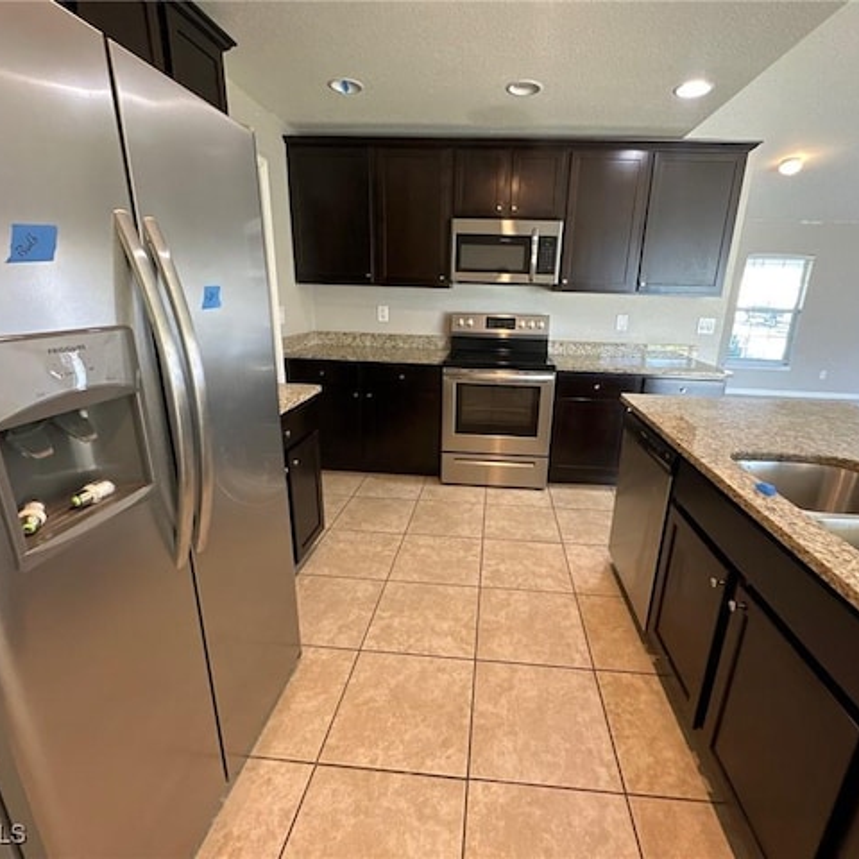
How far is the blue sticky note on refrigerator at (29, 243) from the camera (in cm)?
68.8
